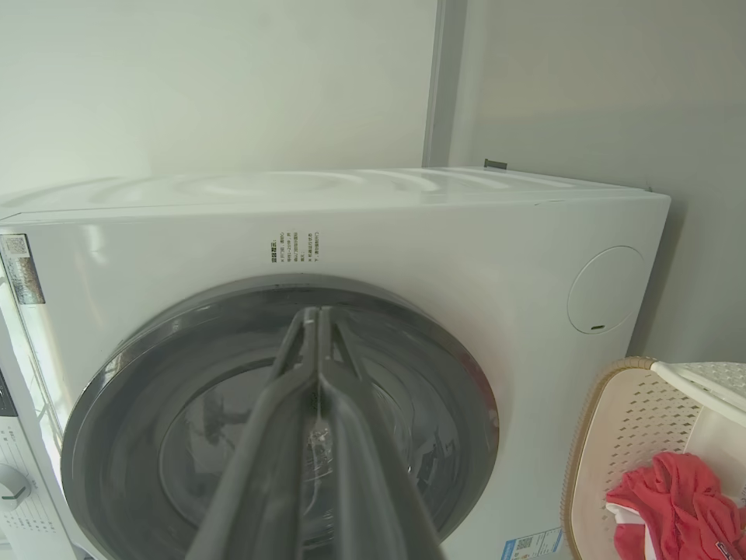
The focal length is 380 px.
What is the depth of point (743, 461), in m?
0.37
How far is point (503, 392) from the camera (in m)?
0.47
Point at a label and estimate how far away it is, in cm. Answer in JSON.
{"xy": [294, 247], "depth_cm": 36.0}
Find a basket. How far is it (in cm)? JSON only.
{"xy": [723, 399], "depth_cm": 28.8}
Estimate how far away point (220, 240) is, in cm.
34.9
